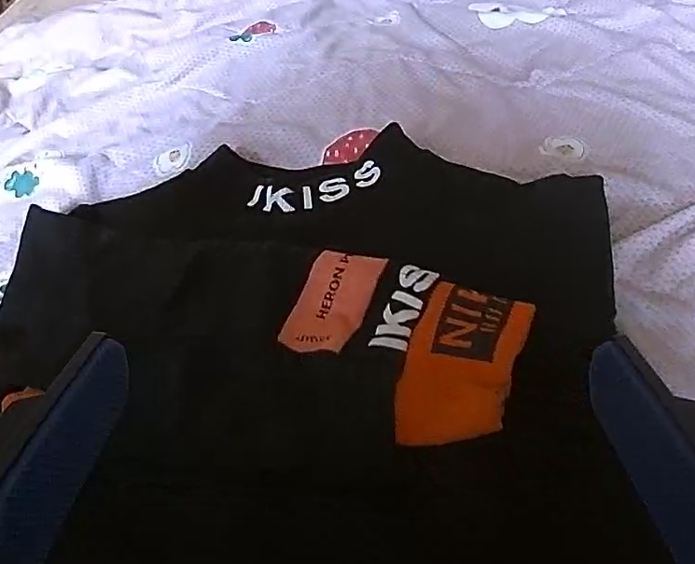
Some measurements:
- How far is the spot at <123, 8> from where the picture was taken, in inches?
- 24.9 in
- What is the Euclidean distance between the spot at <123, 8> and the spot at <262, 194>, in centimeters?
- 43.9 cm
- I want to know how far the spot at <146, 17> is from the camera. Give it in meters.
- 0.630 m
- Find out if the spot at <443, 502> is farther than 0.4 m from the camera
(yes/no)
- no
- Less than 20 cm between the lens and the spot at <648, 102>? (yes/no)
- no
